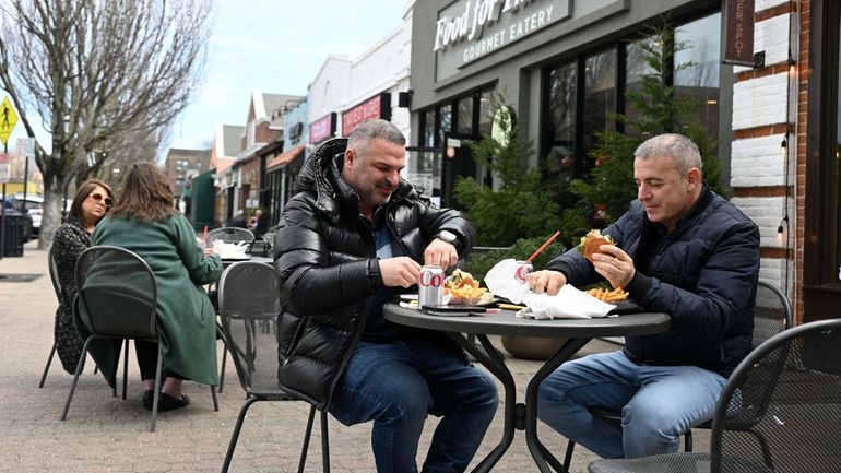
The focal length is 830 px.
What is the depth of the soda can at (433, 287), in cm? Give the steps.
Endpoints: (432, 265), (430, 307)
Actual size ≈ 14.3 cm
Apparent size = sqrt((432 - 430)^2 + (307 - 265)^2) = 42 px
Distance from the camera = focal length * actual size / apparent size = 830 * 14.3 / 42 = 282.6 cm
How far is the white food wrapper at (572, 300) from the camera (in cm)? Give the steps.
Endpoints: (521, 310), (615, 307)
Actual size ≈ 31.7 cm
Apparent size = sqrt((615 - 521)^2 + (310 - 307)^2) = 94 px
Distance from the camera = focal length * actual size / apparent size = 830 * 31.7 / 94 = 279.9 cm
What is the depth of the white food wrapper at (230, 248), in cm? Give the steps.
Endpoints: (212, 248), (247, 250)
Actual size ≈ 26.8 cm
Apparent size = sqrt((247 - 212)^2 + (250 - 248)^2) = 35 px
Distance from the camera = focal length * actual size / apparent size = 830 * 26.8 / 35 = 635.5 cm
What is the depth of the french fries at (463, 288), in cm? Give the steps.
Endpoints: (444, 290), (486, 290)
Actual size ≈ 15.8 cm
Apparent size = 486 - 444 = 42 px
Distance from the camera = focal length * actual size / apparent size = 830 * 15.8 / 42 = 312.2 cm
